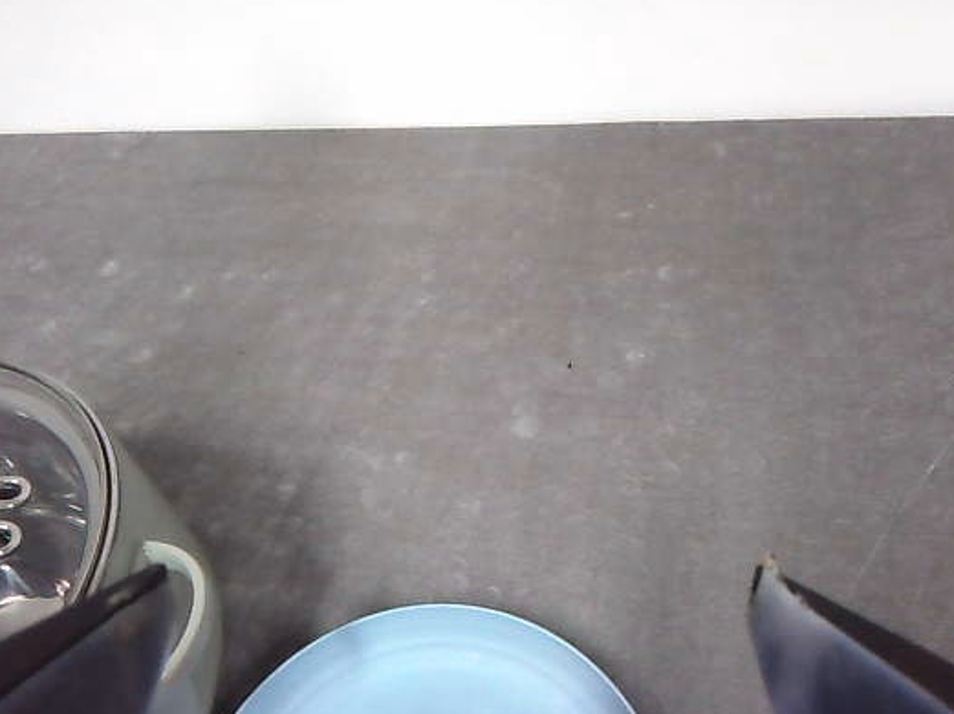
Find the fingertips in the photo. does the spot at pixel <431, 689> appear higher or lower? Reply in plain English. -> In the photo, the spot at pixel <431, 689> appears lower than the fingertips.
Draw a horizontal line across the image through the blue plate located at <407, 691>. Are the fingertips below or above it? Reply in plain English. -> In the image, the fingertips are above the blue plate located at <407, 691>.
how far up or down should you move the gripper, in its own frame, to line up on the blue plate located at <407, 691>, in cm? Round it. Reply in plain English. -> In the end effector's frame, the vertical correction needed to align with the blue plate located at <407, 691> is 18 centimeters down.
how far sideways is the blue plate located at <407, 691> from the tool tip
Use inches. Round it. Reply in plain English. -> The lateral shift required before the jaws line up with the blue plate located at <407, 691> is 1 inch to the left.
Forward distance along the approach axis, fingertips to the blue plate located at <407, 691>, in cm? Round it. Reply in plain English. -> Along the tool axis, the blue plate located at <407, 691> sits beyond the tool tip by 20 centimeters.
